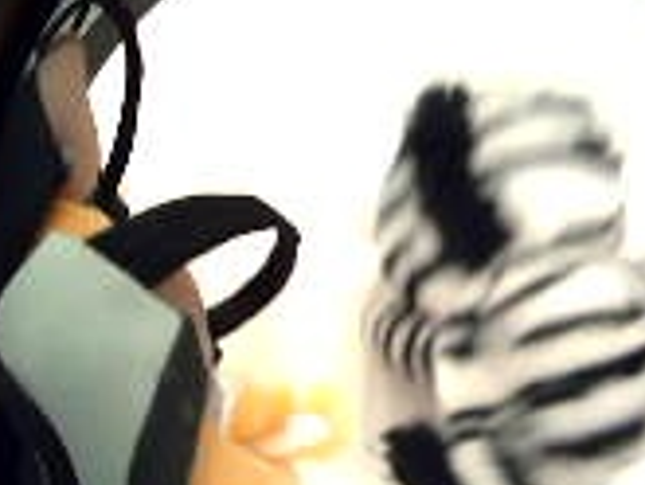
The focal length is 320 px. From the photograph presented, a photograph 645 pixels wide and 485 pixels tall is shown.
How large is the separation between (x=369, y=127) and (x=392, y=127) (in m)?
0.013

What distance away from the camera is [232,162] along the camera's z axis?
18.4 cm

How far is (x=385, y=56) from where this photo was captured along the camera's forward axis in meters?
0.199

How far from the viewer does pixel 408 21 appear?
0.698ft

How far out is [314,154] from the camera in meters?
0.177

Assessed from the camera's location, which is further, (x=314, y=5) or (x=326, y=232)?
(x=314, y=5)

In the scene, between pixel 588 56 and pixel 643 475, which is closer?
pixel 643 475

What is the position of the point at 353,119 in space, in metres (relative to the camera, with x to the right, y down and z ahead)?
(0.014, -0.071, 0.182)

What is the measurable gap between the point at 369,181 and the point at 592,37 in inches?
11.49

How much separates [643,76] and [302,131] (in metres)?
0.337

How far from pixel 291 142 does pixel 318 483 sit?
0.569ft

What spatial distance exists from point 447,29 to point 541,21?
10.9 centimetres

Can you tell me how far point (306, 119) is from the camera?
0.187 m

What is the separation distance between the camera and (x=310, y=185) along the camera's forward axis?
0.170m

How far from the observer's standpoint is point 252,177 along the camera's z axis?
17.8cm

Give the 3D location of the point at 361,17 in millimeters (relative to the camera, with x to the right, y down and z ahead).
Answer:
(9, -175, 219)

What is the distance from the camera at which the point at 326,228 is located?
161mm

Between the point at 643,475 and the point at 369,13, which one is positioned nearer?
the point at 643,475

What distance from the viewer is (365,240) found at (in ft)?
0.508

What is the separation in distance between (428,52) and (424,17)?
48 mm

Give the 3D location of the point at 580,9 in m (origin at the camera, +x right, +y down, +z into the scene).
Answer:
(0.243, -0.283, 0.217)
